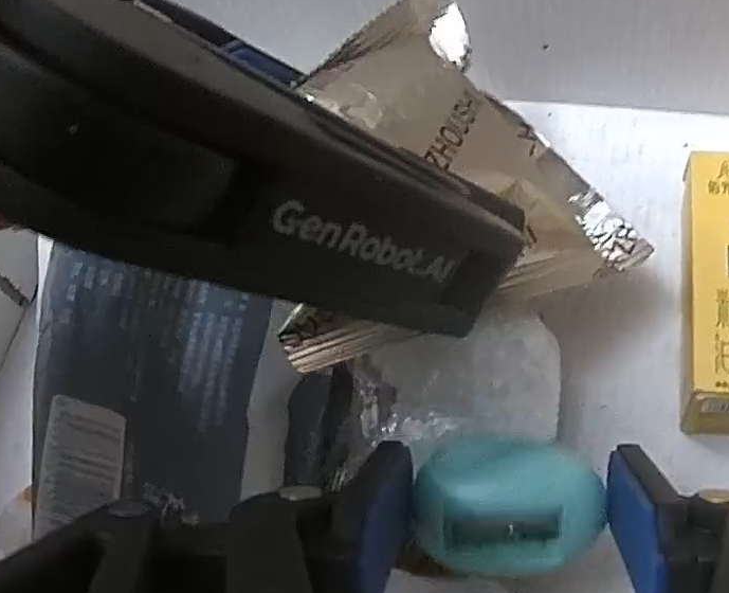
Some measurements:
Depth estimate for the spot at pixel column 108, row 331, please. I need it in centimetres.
17.4 cm.

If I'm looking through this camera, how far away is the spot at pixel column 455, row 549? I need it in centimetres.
12.8 cm.

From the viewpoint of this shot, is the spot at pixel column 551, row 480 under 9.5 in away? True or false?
True.

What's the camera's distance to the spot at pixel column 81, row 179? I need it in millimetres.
71 mm.

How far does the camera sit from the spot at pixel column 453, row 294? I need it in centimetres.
11.6 cm.

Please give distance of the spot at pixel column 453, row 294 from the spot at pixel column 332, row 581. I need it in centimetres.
4.5 cm.

